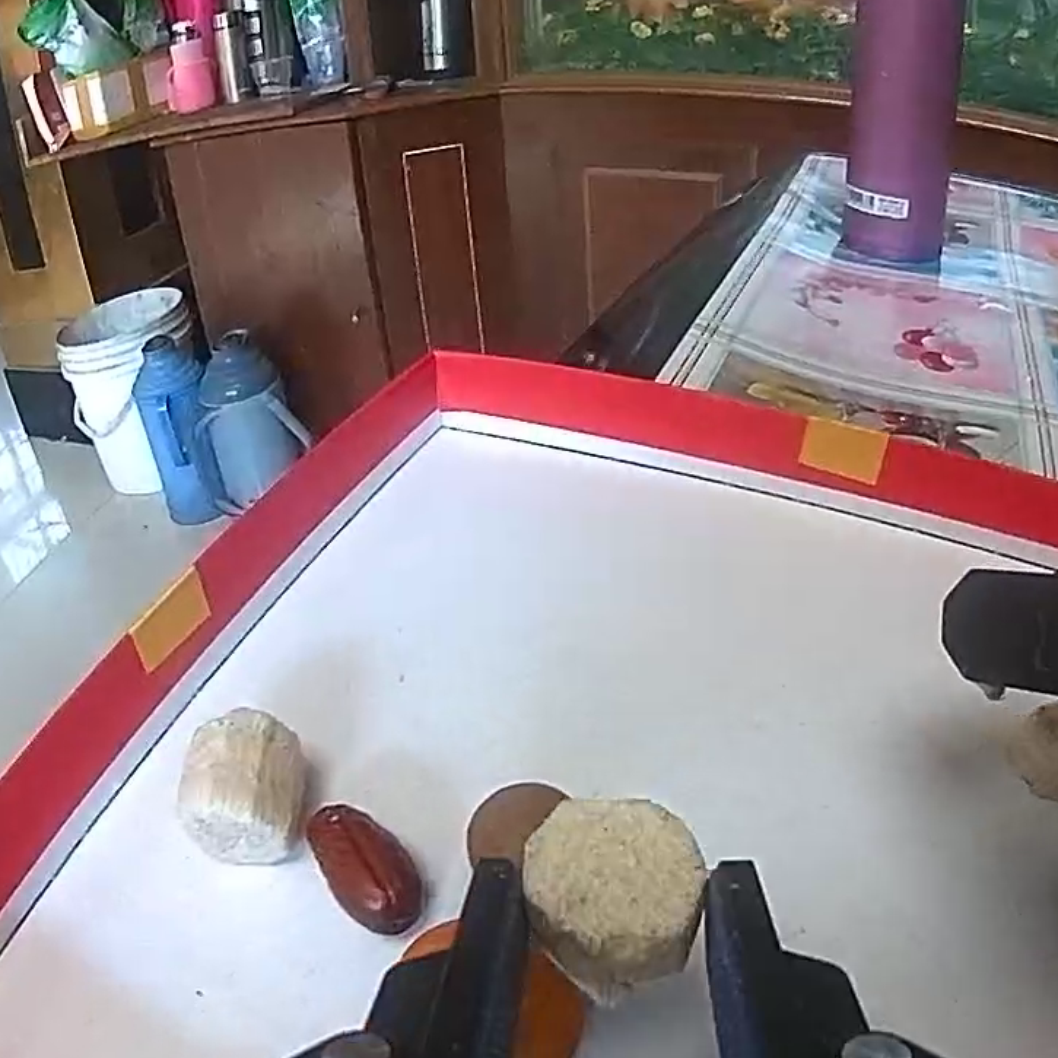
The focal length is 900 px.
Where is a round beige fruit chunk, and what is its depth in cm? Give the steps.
Position in the image: (616, 893)
Edges: (614, 798), (614, 998)
Size in pixels = 998 - 798 = 200 px
Physical size ≈ 2.8 cm
Depth = focal length * physical size / size in pixels = 900 * 2.8 / 200 = 12.6 cm
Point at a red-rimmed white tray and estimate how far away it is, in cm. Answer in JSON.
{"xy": [273, 558], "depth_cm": 22.4}
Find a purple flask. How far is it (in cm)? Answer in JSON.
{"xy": [901, 83], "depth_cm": 40.4}
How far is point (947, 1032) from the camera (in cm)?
14.7
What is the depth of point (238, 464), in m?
1.463
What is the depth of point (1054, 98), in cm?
104.9
